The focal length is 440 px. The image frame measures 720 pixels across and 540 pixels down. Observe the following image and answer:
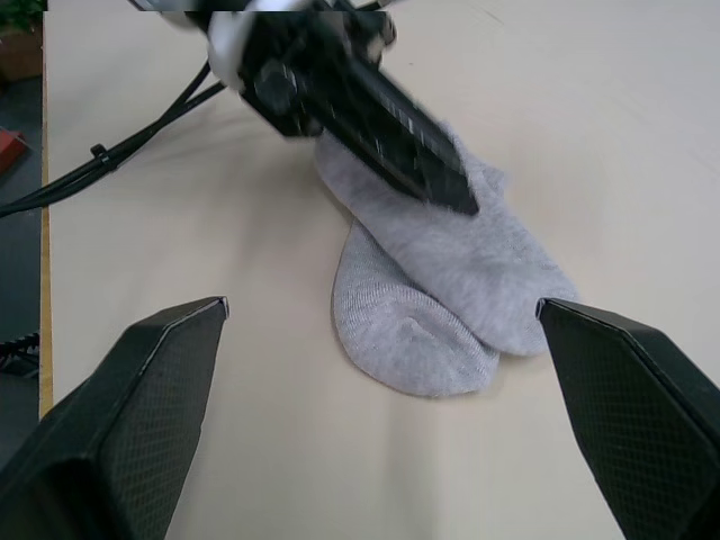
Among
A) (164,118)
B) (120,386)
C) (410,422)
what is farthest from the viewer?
(164,118)

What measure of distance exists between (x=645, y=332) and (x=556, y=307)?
0.079 ft

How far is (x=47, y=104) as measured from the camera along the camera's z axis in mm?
304

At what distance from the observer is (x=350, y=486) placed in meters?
0.153

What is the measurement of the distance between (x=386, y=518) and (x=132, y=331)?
0.115m

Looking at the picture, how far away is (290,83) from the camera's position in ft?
0.538

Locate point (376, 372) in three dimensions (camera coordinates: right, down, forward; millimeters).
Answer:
(8, 43, 176)

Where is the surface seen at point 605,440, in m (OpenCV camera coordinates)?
(0.043, 0.030, 0.075)

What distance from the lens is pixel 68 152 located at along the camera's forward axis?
27.1 centimetres

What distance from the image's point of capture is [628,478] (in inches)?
2.73

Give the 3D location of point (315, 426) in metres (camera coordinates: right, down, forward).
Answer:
(-0.016, 0.061, 0.166)

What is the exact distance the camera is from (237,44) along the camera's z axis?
169 mm

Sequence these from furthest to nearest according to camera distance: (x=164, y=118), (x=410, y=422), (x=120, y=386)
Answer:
(x=164, y=118)
(x=410, y=422)
(x=120, y=386)

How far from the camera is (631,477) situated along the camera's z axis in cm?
6.8

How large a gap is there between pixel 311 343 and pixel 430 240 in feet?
0.232

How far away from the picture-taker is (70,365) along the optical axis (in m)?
0.192

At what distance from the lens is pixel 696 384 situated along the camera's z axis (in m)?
0.062

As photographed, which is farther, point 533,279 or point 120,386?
point 533,279

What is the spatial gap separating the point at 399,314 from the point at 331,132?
8.1 centimetres

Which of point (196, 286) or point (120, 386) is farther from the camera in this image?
point (196, 286)

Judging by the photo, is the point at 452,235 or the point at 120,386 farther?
the point at 452,235

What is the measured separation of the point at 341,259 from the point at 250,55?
9.6cm

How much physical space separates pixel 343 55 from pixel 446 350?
4.68 inches
